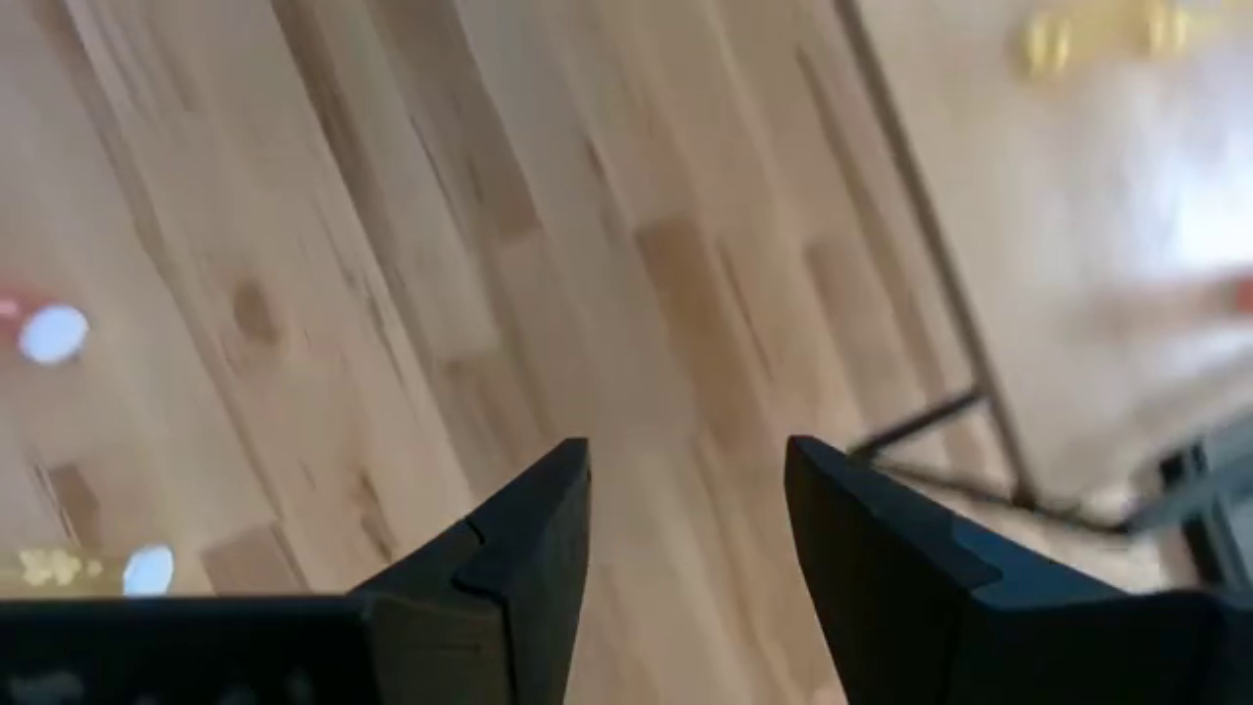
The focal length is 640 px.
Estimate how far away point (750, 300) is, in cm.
36.6
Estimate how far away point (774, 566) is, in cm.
36.8
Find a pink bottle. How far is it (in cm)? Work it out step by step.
Location: (46, 326)
Opposite edges: (27, 359), (48, 298)
Span in pixels = √((48 - 27)² + (359 - 298)²) = 65 px
Real span ≈ 3.0 cm
Distance = focal length · real span / span in pixels = 640 · 3.0 / 65 = 29.5 cm
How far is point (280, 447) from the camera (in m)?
0.32
